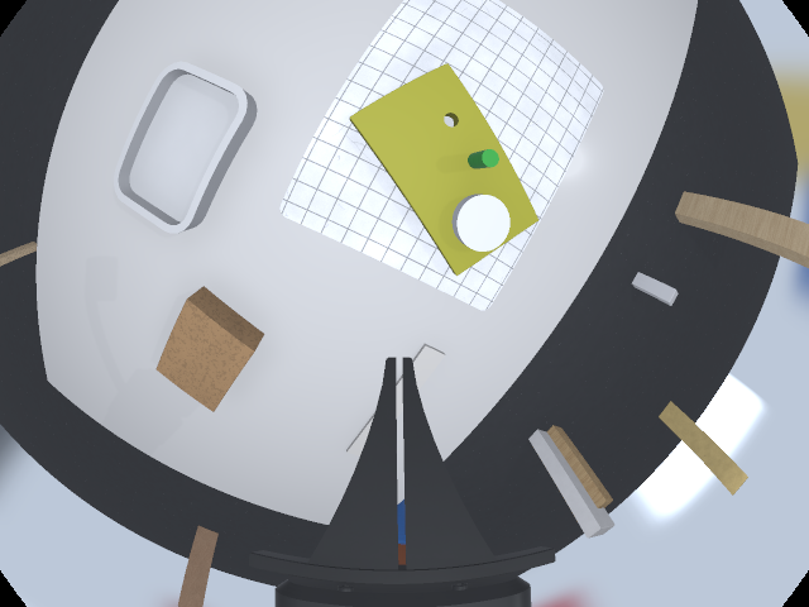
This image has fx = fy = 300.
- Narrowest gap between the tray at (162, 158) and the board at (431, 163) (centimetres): 8.2
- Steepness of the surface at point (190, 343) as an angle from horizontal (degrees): 0
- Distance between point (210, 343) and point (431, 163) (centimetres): 24.7
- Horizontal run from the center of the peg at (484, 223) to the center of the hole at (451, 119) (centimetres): 9.1
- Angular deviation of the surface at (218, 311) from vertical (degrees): 0
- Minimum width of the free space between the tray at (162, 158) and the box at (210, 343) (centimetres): 5.7
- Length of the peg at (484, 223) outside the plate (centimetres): 1.4
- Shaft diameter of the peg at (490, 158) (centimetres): 1.4
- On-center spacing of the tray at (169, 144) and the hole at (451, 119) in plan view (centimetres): 23.8
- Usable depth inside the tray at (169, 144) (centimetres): 1.7
